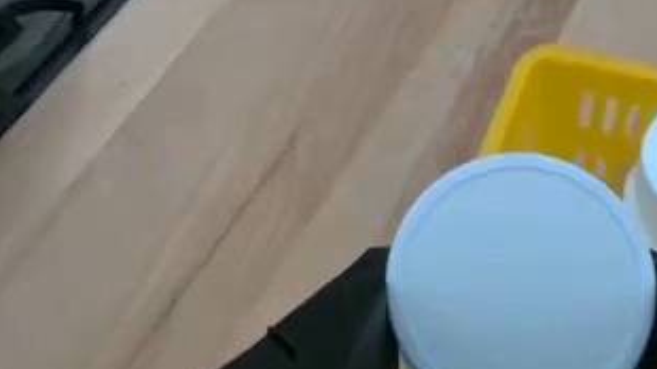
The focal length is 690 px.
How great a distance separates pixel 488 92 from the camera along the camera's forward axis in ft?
0.83

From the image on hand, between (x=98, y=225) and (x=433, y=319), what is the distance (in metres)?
0.20

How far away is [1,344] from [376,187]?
137 millimetres

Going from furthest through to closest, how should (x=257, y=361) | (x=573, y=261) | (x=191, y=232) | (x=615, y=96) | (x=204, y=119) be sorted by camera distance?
(x=204, y=119)
(x=191, y=232)
(x=615, y=96)
(x=573, y=261)
(x=257, y=361)

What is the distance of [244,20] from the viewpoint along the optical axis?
303 millimetres

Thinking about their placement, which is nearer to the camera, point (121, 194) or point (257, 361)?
point (257, 361)

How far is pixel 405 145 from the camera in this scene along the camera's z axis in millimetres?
251

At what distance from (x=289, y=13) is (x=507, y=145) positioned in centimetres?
14.9

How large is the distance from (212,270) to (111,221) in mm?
47

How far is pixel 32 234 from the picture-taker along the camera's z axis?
0.27m

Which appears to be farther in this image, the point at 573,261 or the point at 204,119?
the point at 204,119

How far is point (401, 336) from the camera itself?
0.312 ft

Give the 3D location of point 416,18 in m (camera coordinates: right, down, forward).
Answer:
(0.037, -0.069, 0.280)

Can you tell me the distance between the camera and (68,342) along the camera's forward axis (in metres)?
0.25

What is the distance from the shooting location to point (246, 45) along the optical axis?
0.967 ft

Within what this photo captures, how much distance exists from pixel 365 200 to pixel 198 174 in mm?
66

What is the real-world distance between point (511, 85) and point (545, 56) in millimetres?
13

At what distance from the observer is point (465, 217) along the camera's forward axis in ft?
0.32

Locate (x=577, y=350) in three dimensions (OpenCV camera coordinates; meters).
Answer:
(0.033, 0.022, 0.088)

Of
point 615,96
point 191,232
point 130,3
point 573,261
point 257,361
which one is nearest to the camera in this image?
point 257,361

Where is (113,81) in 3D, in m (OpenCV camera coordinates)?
(-0.088, -0.043, 0.303)

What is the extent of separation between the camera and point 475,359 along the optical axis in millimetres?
92

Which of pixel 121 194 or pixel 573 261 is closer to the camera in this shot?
pixel 573 261
